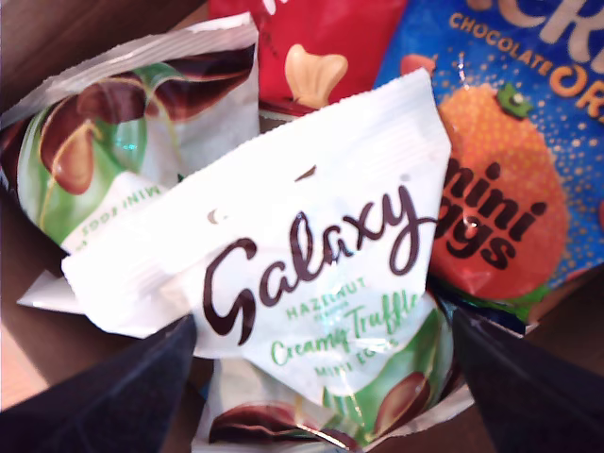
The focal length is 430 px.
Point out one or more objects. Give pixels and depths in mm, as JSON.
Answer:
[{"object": "white-green Galaxy bag", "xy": [284, 237], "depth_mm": 124}, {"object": "red bag", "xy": [311, 48], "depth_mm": 159}, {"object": "dark blue bag", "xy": [510, 142], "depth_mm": 128}]

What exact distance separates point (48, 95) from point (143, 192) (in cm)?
5.2

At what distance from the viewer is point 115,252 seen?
0.12 metres

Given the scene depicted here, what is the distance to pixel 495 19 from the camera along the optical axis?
11.9 cm

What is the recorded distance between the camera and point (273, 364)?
129 mm

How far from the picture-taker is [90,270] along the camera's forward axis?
0.12 m

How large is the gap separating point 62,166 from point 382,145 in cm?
10.5

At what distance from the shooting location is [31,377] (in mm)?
132

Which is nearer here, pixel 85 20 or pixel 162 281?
pixel 162 281

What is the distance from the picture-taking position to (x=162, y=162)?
0.15 metres

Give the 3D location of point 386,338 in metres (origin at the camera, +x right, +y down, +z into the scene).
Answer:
(0.024, 0.032, 0.130)

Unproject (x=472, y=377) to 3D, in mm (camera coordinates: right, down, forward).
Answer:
(45, 40, 119)

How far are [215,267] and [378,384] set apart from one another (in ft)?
0.20

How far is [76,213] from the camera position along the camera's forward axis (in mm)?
143

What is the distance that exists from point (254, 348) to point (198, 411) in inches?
3.20

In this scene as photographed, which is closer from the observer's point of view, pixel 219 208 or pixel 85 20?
pixel 219 208

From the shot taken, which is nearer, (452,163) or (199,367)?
(452,163)

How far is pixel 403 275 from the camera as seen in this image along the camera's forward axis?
0.417 ft
